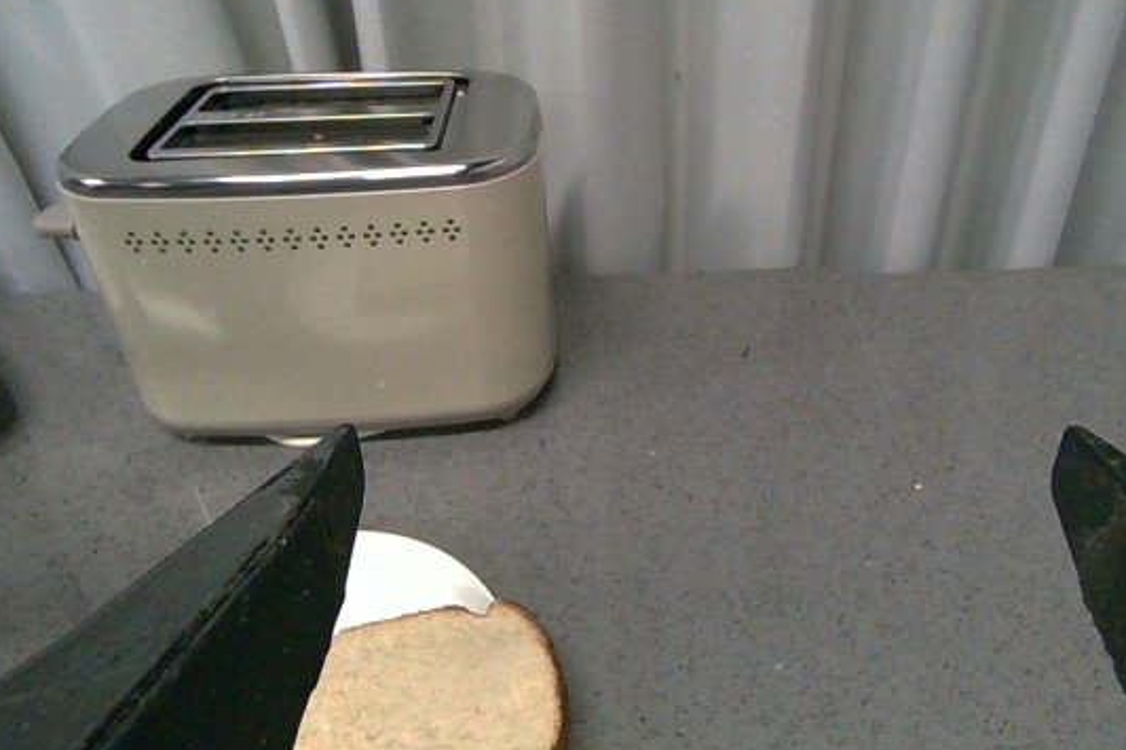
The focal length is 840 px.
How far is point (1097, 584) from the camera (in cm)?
9.1
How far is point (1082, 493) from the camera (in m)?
0.094
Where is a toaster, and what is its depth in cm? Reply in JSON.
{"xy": [313, 244], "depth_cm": 43.0}
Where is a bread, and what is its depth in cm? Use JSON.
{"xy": [444, 681], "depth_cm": 35.3}
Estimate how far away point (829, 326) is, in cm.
61.8
